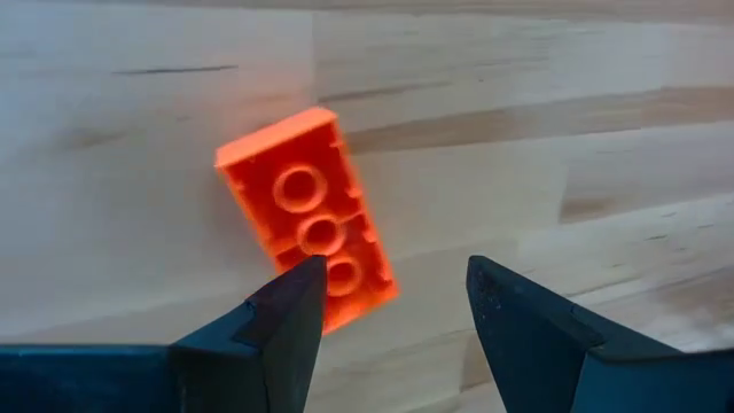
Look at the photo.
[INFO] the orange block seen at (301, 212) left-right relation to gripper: left
